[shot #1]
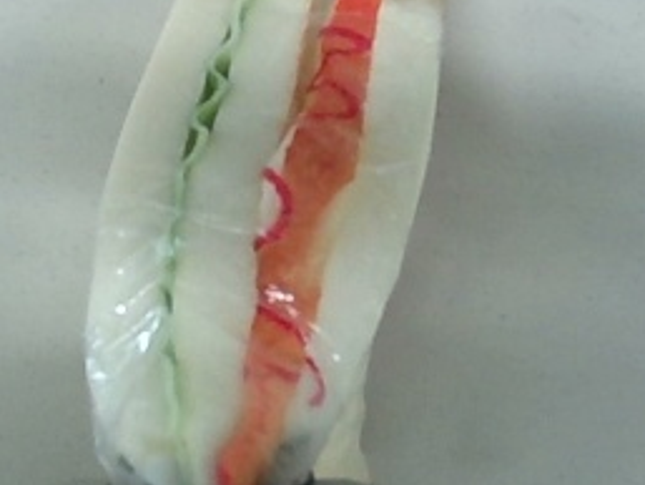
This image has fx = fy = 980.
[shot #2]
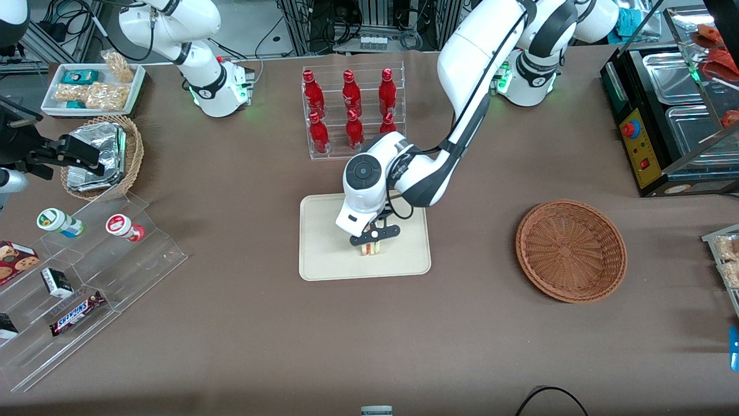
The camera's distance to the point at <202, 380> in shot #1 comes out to 12.5 centimeters.
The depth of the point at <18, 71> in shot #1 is 21.2 centimeters.
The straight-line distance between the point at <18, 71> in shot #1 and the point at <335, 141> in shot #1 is 10.1 centimeters.
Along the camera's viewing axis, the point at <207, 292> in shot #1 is 13.0 centimeters out.
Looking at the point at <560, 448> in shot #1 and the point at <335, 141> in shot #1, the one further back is the point at <560, 448> in shot #1.
